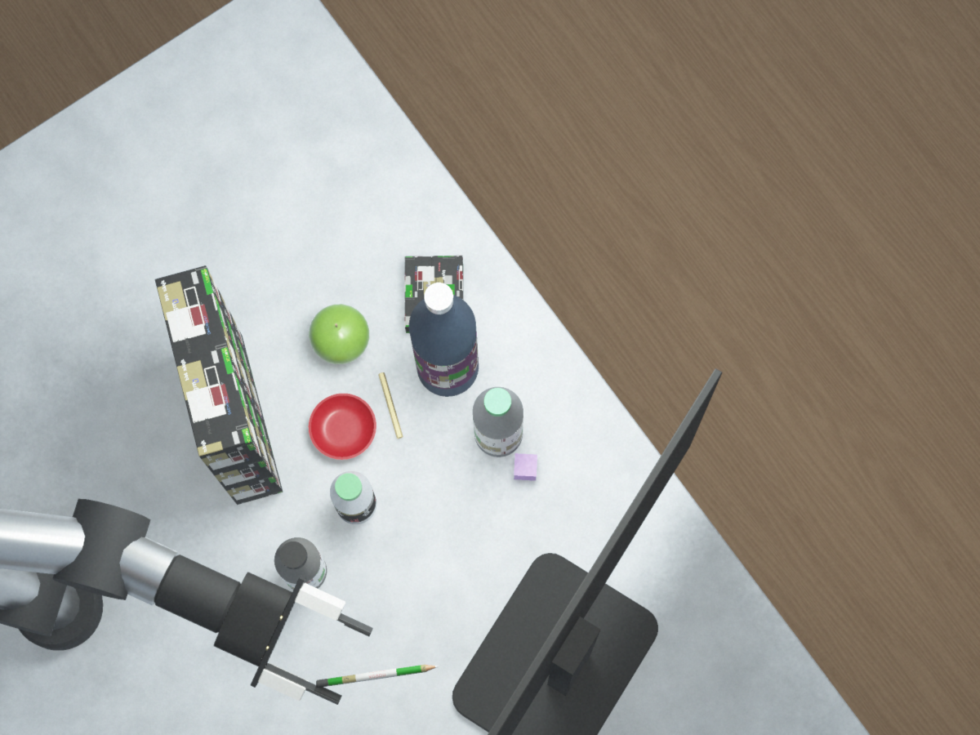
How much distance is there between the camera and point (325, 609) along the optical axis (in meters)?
1.898

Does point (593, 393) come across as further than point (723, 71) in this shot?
No

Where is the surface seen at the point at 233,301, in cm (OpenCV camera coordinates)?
(-31.6, -8.1, 234.8)

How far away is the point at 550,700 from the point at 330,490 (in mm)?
353

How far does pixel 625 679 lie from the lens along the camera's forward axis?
2219 millimetres

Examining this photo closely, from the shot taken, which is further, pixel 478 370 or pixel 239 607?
pixel 478 370

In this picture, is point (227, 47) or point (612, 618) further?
point (227, 47)

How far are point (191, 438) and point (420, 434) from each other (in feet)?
0.908

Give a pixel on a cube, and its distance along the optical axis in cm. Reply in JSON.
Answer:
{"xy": [525, 466], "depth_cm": 226.6}

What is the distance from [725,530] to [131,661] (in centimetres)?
116.3

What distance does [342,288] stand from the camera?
2.351 metres

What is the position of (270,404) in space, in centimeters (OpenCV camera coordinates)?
(-26.6, 4.5, 231.6)

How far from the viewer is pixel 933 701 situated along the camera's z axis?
3.007 metres

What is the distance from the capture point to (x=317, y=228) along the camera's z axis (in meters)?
2.371

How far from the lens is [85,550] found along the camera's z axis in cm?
187.9

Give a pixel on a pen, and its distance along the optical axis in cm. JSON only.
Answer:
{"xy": [374, 675], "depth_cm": 191.4}

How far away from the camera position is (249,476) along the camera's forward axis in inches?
85.03

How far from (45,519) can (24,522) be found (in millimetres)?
21

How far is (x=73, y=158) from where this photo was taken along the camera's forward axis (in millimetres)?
2397
